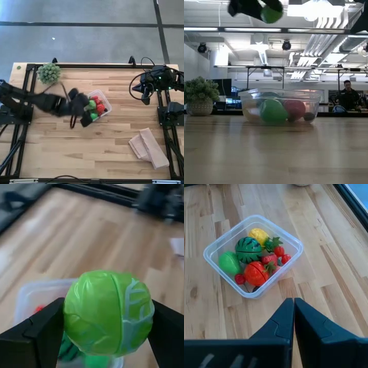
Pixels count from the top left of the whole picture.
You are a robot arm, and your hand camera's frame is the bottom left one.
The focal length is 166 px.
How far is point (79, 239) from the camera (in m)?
0.466
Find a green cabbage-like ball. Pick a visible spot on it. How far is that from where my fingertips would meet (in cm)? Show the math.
Where the fingertips would meet: pixel (106, 306), depth ≈ 11.0 cm
Green cabbage-like ball: pixel (109, 311), depth ≈ 8.2 cm
Ahead = object depth − fingertip depth = 8.2 − 11.0 = -2.8 cm
Right of the fingertips ≈ -0.1 cm
Down from the fingertips ≈ -0.2 cm
Distance = √(ahead² + right² + down²) = √((-2.8)² + (-0.1)² + (-0.2)²) = 2.8 cm
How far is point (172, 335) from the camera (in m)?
0.072
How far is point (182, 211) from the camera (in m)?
0.497
